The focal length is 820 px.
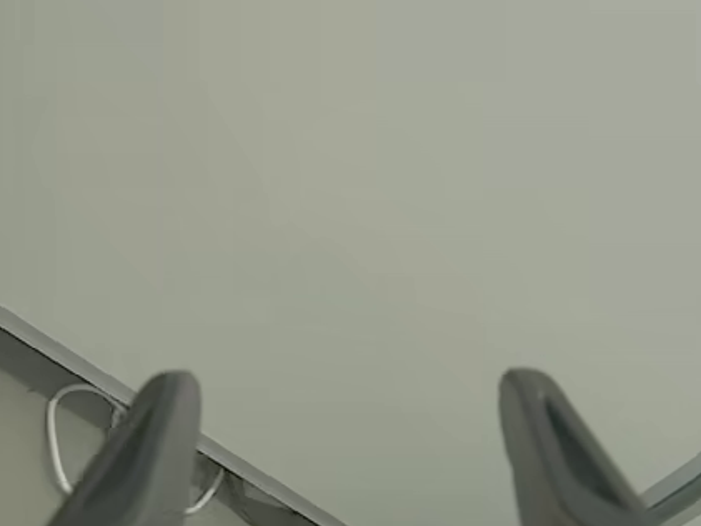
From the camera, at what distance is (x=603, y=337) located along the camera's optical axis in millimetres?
766

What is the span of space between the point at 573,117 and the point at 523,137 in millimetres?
43

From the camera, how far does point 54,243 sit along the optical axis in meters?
0.733

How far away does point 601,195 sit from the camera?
0.700 m

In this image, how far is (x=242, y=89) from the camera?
66.7cm

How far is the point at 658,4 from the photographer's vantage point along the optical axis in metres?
0.629

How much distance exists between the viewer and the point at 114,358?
79.0 centimetres

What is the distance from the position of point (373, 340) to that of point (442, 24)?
29.3 centimetres

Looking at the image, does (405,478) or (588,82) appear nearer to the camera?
(588,82)

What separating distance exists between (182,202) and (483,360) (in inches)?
12.47

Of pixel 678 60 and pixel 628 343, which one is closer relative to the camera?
pixel 678 60

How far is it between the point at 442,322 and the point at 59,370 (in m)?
0.417

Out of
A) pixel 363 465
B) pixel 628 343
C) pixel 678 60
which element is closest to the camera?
pixel 678 60

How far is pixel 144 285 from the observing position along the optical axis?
0.750 metres

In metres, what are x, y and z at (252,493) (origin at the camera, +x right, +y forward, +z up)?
(-0.112, 0.919, -0.264)

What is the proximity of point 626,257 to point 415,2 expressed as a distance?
0.956 feet

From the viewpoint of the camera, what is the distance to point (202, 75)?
663 mm

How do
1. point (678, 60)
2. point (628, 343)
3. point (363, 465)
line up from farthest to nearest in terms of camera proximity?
point (363, 465), point (628, 343), point (678, 60)

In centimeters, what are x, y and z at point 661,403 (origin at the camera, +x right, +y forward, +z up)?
(31.5, 80.3, -14.2)

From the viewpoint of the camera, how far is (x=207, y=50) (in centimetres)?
65.3

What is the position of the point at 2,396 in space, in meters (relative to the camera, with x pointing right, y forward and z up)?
(-0.337, 0.791, -0.130)

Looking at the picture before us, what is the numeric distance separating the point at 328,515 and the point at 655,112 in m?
0.529

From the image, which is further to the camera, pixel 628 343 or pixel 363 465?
pixel 363 465
